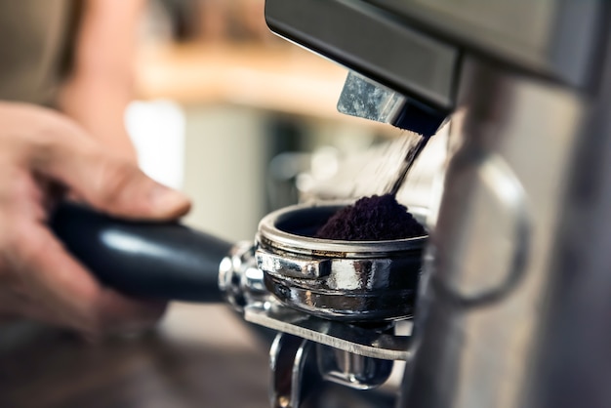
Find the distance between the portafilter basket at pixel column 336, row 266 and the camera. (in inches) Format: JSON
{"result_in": 18.5}
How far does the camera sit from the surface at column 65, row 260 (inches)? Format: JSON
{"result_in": 25.7}
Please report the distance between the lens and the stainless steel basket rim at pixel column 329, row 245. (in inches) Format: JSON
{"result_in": 18.5}
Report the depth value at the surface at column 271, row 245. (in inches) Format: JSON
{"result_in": 19.1}
